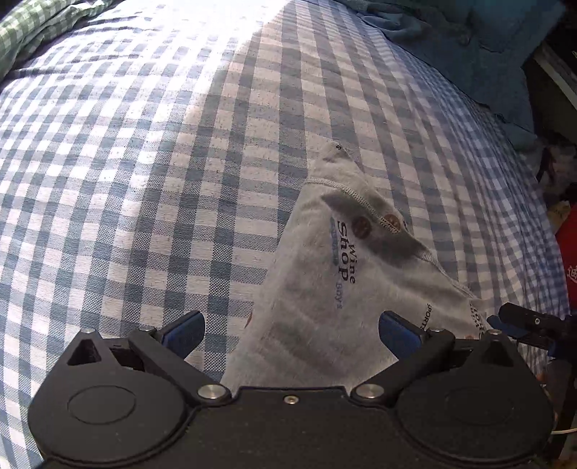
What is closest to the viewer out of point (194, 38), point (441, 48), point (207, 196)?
point (207, 196)

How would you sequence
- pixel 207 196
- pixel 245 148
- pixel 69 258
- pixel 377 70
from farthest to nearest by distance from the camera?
pixel 377 70, pixel 245 148, pixel 207 196, pixel 69 258

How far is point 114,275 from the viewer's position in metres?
0.112

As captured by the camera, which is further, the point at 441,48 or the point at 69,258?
the point at 441,48

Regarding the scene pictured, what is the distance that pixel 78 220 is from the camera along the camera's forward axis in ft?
0.366

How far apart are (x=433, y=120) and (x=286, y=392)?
0.399m

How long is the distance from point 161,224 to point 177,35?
0.226 metres

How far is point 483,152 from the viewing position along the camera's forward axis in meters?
0.365

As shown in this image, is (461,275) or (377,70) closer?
(461,275)

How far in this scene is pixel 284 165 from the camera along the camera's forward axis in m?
0.179

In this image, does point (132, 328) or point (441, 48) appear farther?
point (441, 48)

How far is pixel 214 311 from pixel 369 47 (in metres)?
0.462

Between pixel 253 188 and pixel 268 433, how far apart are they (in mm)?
139

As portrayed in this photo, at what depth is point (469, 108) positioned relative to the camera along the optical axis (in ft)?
1.413

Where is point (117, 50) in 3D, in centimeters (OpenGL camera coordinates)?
(-16.8, 19.1, -16.4)

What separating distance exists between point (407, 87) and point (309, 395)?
427mm

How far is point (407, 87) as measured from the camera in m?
0.333

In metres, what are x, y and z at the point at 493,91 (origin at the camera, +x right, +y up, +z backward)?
(0.678, 0.528, -0.597)

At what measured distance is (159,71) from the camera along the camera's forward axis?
17.1cm

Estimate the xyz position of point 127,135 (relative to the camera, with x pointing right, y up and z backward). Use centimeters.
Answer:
(-10.8, 7.5, -14.2)

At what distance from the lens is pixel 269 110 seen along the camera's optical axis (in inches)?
7.69

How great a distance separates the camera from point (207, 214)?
0.143m

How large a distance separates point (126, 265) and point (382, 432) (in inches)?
4.99
